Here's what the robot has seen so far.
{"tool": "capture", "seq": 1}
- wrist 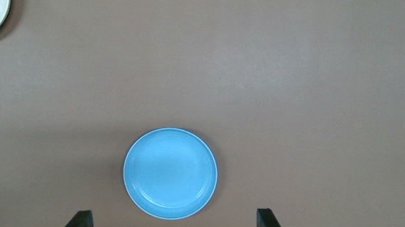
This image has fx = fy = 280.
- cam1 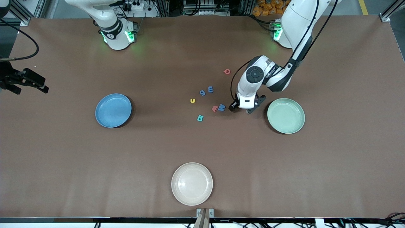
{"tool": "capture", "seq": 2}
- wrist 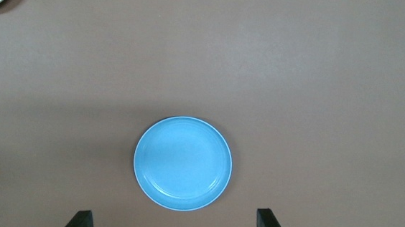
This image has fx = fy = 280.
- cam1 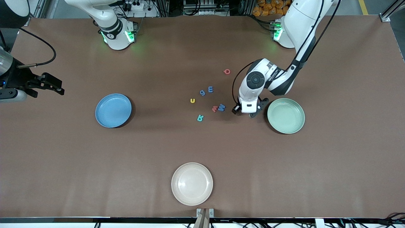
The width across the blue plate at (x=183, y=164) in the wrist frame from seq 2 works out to 200 mm.
